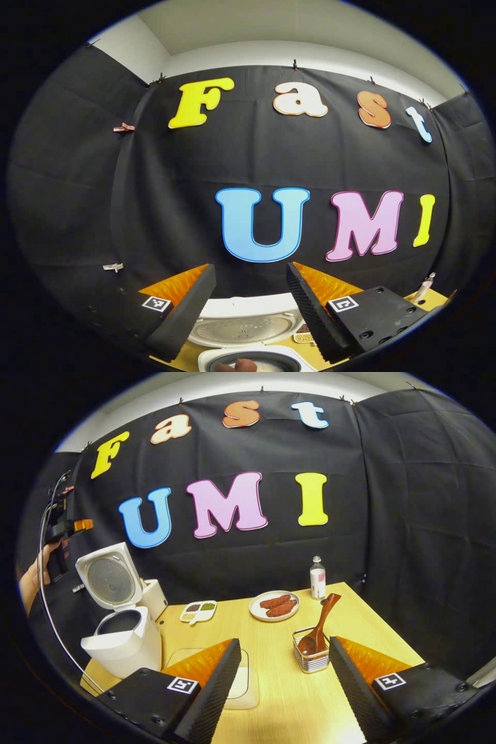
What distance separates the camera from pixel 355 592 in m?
0.913

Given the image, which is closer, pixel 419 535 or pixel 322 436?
pixel 419 535

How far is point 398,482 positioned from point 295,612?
81.5cm

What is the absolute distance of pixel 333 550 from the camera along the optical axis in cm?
84.1

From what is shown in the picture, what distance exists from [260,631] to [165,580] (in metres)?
0.622

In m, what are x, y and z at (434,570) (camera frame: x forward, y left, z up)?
(0.433, -0.765, -0.057)

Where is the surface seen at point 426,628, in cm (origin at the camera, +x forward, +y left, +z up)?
(45.3, -81.6, -38.7)

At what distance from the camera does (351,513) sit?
0.780 m

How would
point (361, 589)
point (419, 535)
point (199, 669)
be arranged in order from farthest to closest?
point (361, 589)
point (419, 535)
point (199, 669)

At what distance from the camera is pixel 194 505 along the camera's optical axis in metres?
0.791

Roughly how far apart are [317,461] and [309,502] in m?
0.254

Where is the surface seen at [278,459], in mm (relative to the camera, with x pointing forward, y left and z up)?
(719, -120, 532)

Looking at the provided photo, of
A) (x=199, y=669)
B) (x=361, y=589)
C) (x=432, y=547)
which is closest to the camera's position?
(x=199, y=669)

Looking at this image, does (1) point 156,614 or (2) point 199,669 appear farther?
(1) point 156,614

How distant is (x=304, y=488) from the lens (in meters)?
0.758

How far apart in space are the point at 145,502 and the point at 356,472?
1116mm

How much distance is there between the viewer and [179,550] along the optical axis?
0.854 metres

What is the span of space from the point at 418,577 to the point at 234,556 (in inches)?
35.23

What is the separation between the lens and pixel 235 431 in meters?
0.676

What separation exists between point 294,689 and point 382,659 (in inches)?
13.82

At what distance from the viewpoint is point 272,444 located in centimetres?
69.4

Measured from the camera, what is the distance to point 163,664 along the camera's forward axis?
43.0 centimetres
